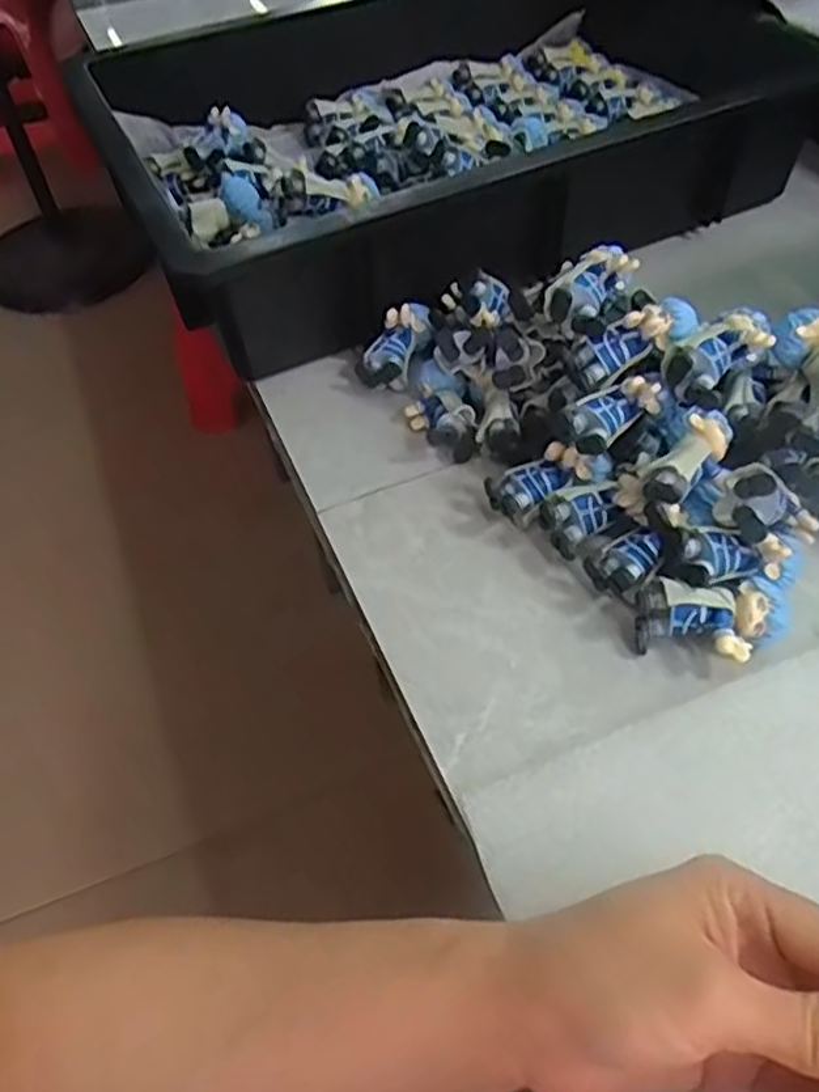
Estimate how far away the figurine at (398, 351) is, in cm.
46.4
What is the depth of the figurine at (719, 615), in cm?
34.3
